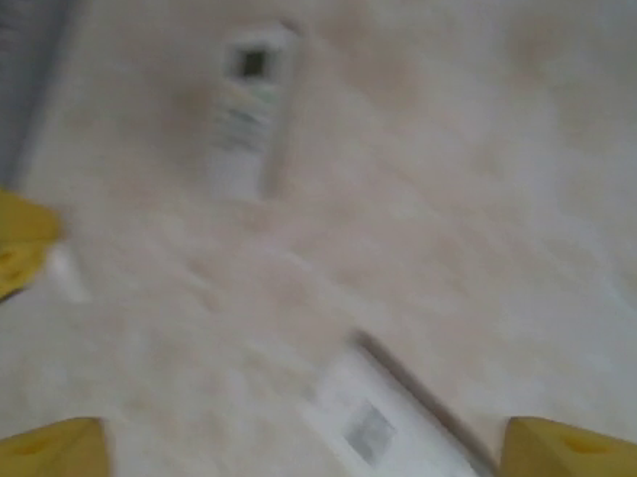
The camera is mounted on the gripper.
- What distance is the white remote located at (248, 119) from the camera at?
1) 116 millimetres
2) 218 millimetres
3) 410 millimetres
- 3)
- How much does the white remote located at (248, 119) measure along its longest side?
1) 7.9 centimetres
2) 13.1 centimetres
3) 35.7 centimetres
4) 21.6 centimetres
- 2)
